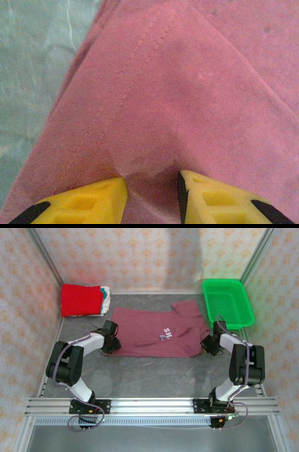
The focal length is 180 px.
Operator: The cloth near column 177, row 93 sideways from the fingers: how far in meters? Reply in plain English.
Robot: 0.014 m right or so.
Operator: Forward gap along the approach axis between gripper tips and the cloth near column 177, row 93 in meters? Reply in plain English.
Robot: 0.017 m or so.
